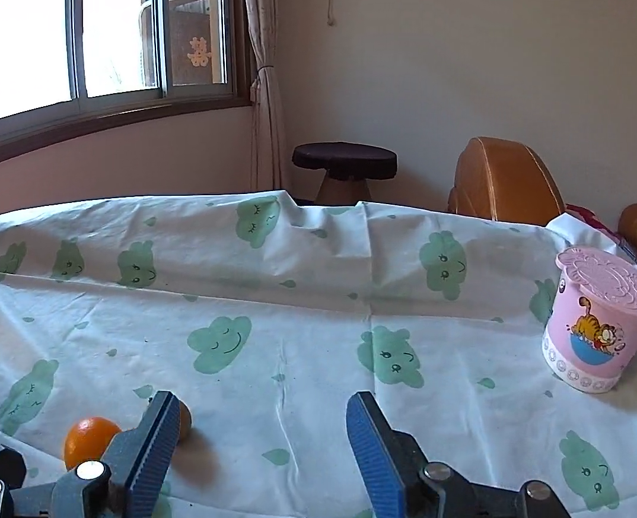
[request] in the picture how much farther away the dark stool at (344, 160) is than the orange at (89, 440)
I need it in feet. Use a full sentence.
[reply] From the viewpoint, the dark stool at (344, 160) is farther than the orange at (89, 440) by approximately 5.7 feet.
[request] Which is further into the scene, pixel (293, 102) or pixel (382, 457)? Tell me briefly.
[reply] For pixel (293, 102) versus pixel (382, 457), the deeper object is pixel (293, 102).
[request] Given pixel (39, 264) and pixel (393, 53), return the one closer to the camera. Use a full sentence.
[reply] Of pixel (39, 264) and pixel (393, 53), the one in front from the camera's view is pixel (39, 264).
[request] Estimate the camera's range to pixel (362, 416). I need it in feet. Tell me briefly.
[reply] The camera sees pixel (362, 416) at a depth of 0.3 feet.
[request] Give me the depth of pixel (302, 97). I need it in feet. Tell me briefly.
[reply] Along the camera's viewing axis, pixel (302, 97) is 7.6 feet out.
